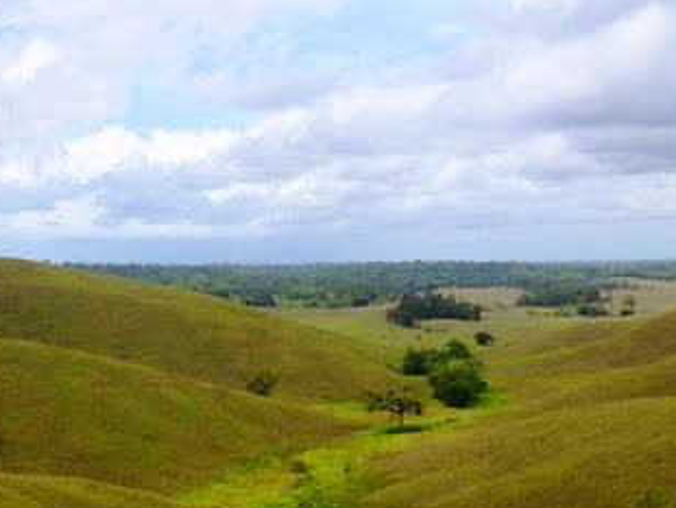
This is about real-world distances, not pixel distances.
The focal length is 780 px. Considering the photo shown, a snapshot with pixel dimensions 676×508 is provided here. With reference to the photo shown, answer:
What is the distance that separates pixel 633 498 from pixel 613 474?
4052 mm

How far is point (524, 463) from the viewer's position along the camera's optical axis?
226 feet

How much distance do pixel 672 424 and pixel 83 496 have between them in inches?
1813

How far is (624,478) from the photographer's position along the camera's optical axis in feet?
192

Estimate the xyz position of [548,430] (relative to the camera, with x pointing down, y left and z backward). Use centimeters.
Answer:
(1703, -2031, -7540)

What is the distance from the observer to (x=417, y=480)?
7485 centimetres

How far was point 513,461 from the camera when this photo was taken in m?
70.5

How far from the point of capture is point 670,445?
60426 mm

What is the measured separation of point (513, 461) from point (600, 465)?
10.2 meters

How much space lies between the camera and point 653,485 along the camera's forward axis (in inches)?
2210

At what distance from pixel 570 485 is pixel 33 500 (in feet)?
126

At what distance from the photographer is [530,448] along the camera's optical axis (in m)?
72.0

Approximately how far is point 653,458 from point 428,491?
20.1 metres

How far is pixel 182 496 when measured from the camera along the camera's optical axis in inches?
3170

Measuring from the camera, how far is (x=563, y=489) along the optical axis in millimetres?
60099

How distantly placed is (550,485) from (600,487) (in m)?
4.06

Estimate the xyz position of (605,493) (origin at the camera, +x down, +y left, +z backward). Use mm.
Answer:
(17633, -19663, -57634)

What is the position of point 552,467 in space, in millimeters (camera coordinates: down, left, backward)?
(17590, -17713, -64517)
